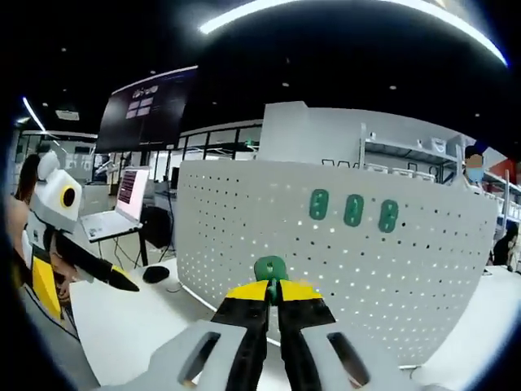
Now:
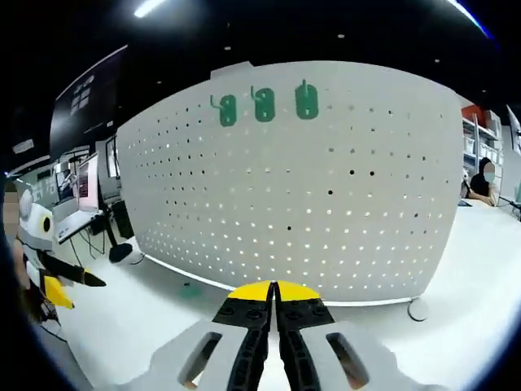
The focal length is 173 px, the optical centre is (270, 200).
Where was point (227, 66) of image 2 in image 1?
[282, 102]
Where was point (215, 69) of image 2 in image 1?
[270, 103]
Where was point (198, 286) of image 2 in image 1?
hidden
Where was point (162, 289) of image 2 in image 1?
hidden
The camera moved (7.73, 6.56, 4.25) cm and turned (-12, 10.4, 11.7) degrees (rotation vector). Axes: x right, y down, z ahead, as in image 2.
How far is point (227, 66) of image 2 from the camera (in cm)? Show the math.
Same point in image 1: (282, 102)
Lens distortion: too large to triangulate
Depth by eye ≈ 229.9 cm
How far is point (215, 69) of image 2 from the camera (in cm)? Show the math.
Same point in image 1: (270, 103)
Lens distortion: too large to triangulate
Depth by eye ≈ 235.5 cm
